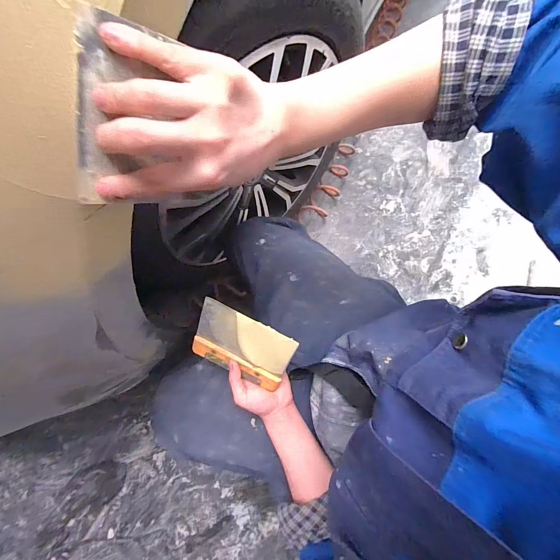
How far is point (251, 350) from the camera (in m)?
0.43
